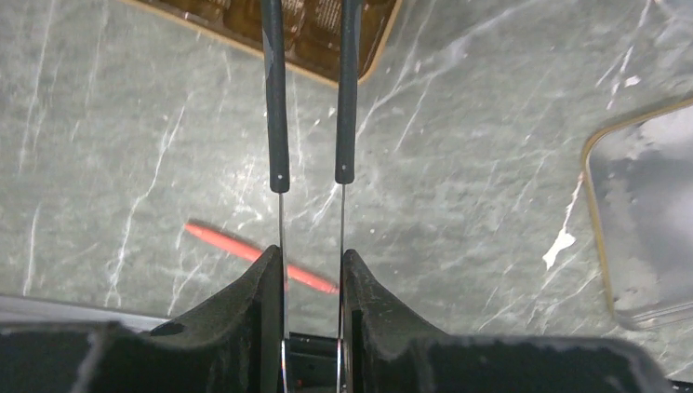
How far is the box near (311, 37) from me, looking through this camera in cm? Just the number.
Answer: 26.0
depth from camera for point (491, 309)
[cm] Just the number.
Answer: 35.6
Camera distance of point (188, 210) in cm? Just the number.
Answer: 33.1
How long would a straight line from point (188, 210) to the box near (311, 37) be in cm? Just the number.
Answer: 17.4
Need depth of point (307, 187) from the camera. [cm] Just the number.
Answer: 31.9
